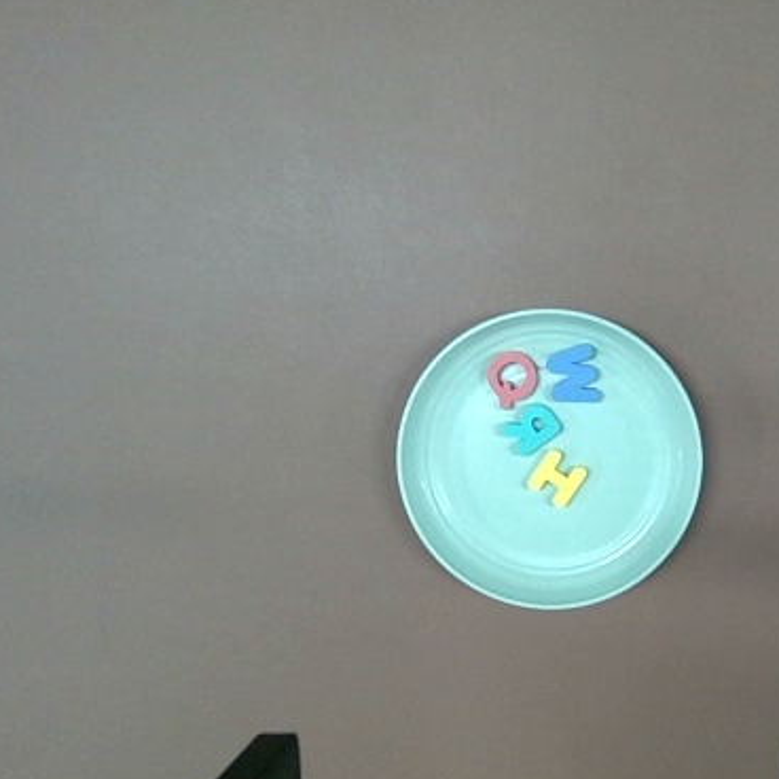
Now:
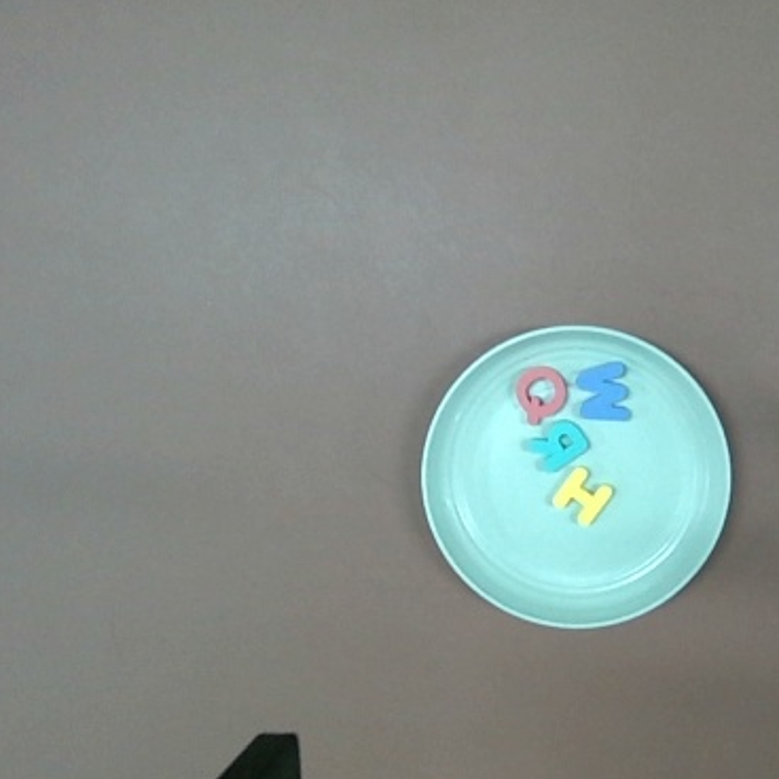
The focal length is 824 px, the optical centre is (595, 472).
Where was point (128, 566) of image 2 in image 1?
[113, 563]
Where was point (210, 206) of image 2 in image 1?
[180, 204]
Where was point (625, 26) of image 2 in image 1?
[582, 11]
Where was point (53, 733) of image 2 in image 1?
[46, 731]
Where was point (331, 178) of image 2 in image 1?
[297, 172]
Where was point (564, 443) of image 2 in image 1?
[536, 426]
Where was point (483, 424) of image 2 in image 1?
[456, 409]
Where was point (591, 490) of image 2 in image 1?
[565, 472]
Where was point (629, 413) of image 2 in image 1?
[600, 395]
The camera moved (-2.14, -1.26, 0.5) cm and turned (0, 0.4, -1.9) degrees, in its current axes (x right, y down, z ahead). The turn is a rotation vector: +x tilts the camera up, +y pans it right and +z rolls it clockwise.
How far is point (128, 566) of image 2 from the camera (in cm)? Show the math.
In image 1: (113, 563)
Lens distortion: small
With the camera's turn undone = (113, 563) rotated by (0, -0.4, 1.9) degrees = (102, 547)
Disparity in x = 102 − 128 = -26 px
Pixels from centre = 102 − 595 = -493 px
Depth = (focal length × move right − pixels from centre × move ahead) ÷ disparity = (824 × (-2.14) − (-493) × 0.5) ÷ (-26) = (-1763.36 − (-246.5)) ÷ (-26) = -1516.86 ÷ (-26) = 58.3 cm
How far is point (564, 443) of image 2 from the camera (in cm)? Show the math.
In image 1: (536, 426)
Lens distortion: small
With the camera's turn undone = (536, 426) rotated by (0, -0.4, 1.9) degrees = (532, 424)
Disparity in x = 532 − 564 = -32 px
Pixels from centre = 532 − 595 = -63 px
Depth = (focal length × move right − pixels from centre × move ahead) ÷ disparity = (824 × (-2.14) − (-63) × 0.5) ÷ (-32) = (-1763.36 − (-31.5)) ÷ (-32) = -1731.86 ÷ (-32) = 54.1 cm
